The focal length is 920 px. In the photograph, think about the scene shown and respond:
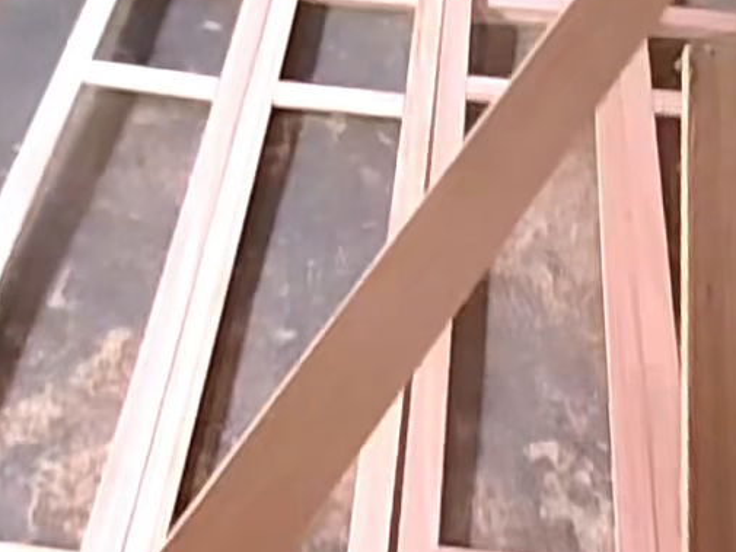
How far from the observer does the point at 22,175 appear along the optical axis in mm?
1737

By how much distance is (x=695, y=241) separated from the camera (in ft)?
2.24

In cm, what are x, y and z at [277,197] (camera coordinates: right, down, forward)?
(-17.2, -15.5, 176.2)

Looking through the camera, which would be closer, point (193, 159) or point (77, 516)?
point (77, 516)

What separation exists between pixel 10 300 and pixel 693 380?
1.31 m

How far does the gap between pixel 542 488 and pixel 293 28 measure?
110.4 cm

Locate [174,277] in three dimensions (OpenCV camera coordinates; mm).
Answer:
(-340, -2, 1647)

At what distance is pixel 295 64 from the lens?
2021 mm

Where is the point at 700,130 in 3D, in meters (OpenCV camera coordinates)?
(0.272, -0.120, 0.731)

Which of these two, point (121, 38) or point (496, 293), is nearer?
point (496, 293)

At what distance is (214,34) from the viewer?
1.99m

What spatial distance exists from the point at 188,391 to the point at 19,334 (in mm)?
313

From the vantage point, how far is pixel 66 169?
1.77m

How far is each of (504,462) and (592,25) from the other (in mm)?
1021

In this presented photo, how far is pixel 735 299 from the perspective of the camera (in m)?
0.65

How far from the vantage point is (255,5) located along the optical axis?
1949mm

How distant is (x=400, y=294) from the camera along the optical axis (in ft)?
1.87

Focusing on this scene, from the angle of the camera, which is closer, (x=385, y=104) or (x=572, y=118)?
(x=572, y=118)

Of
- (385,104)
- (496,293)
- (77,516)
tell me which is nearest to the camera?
(77,516)

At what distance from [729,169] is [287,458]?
0.42 metres

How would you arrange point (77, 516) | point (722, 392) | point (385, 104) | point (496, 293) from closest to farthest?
point (722, 392), point (77, 516), point (496, 293), point (385, 104)

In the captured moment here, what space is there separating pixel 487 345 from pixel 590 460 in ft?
0.85

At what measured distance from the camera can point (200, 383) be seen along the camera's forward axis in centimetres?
156.7
